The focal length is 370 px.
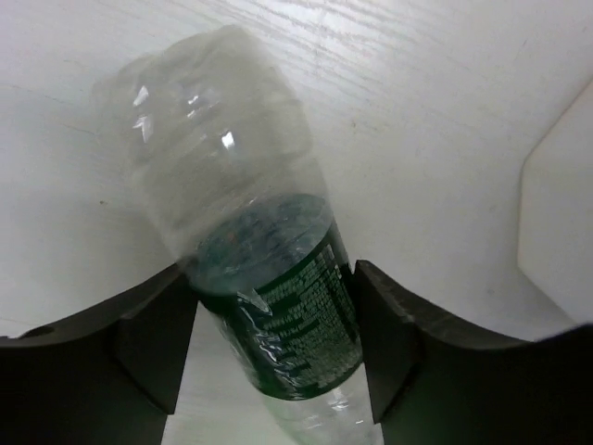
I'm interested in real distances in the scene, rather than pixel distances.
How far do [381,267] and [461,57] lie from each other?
0.347ft

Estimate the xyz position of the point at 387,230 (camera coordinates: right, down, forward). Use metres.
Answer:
(0.050, 0.002, 0.185)

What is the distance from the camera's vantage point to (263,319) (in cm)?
11.5

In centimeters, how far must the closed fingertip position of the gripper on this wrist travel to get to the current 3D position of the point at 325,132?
6.3

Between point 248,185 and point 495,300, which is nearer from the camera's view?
point 248,185

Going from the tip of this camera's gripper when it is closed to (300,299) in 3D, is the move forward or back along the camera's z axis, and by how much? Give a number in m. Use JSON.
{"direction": "back", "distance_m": 0.034}

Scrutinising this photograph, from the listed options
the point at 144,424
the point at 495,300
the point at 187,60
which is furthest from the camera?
the point at 495,300

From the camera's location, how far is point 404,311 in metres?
0.089

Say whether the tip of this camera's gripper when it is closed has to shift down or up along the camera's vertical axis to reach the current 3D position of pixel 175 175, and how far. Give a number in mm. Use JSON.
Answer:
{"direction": "up", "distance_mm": 37}

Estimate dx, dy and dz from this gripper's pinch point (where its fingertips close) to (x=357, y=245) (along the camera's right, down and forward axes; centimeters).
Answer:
(4.0, -0.7, 3.7)

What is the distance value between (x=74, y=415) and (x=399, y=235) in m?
0.158

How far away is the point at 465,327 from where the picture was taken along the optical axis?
0.257 ft

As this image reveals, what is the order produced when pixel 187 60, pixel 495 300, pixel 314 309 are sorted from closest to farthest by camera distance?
1. pixel 314 309
2. pixel 187 60
3. pixel 495 300

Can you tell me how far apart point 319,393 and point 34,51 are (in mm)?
164

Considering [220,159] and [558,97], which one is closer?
[220,159]

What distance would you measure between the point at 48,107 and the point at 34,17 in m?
0.031

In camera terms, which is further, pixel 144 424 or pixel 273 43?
pixel 273 43

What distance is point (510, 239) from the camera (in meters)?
0.199

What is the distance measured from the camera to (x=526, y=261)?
0.667ft

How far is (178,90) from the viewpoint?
0.460 feet

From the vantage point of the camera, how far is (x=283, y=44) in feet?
0.477

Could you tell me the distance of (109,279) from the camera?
0.174 m

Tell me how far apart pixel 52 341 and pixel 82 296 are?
126mm

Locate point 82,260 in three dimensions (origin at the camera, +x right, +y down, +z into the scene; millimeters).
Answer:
(-96, 16, 169)

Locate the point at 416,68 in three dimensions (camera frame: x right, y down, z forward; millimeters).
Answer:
(55, -68, 156)

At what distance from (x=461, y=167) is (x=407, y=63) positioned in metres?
0.058

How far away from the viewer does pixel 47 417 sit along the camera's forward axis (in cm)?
6.1
